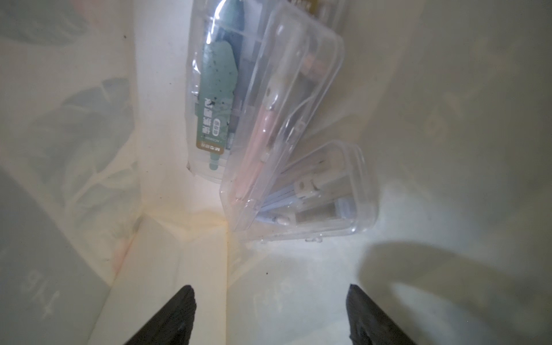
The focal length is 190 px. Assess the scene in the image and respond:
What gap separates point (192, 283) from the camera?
0.212 meters

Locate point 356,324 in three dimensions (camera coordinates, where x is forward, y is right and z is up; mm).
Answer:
(83, 38, -57)

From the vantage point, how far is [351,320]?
3.45 inches

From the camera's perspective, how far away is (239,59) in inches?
4.74

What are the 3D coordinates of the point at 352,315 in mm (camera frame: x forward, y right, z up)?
(87, 38, -56)

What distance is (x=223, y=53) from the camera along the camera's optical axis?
0.119m

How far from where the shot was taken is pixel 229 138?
160 mm

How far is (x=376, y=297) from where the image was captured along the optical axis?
0.314 feet

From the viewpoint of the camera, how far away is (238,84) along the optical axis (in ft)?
0.426

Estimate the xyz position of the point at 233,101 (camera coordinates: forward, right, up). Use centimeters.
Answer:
(13.8, -2.5, 5.3)

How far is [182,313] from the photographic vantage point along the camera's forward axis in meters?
0.080

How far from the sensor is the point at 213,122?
0.151 m
